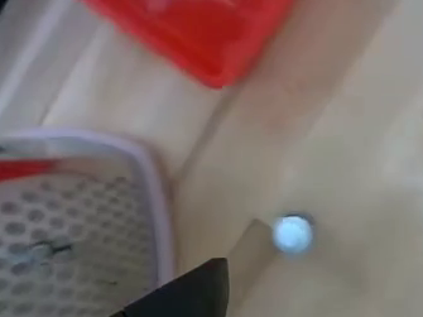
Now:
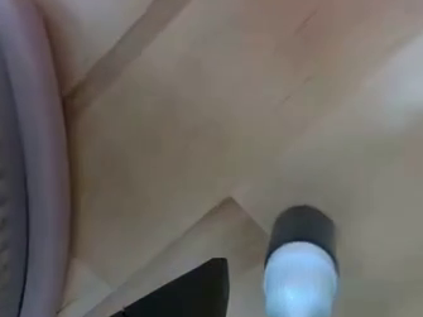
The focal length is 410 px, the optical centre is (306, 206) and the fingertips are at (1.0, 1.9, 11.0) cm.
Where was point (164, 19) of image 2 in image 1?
[209, 139]
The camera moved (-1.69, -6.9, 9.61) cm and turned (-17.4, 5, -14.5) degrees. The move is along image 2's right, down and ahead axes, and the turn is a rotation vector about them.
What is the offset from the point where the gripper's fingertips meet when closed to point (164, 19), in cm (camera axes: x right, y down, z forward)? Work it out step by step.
Match in image 1: (209, 139)
Lens distortion: small
Without the rotation = (209, 139) rotated by (17.4, -5, 14.5) degrees = (197, -34)
Shift in y = -34 - 19 = -53 px
Pixels from centre = -34 - 206 = -240 px
Depth = (focal length * move down - pixels from centre * move ahead) / shift = (410 * (-6.9) - (-240) * 9.61) / (-53) = (-2829 - (-2306.4)) / (-53) = -522.6 / (-53) = 9.9 cm
Right of the camera = (x - centre x) * depth / focal length = (164 - 306) * 9.9 / 410 = -3.4 cm
Down from the camera = (y - centre y) * depth / focal length = (19 - 206) * 9.9 / 410 = -4.5 cm
Offset = (right, down, depth) - fingertips = (-3.4, -4.5, 9.9) - (1.0, 1.9, 11.0) = (-4.4, -6.4, -1.1) cm
Is that point where the fingertips would close? no
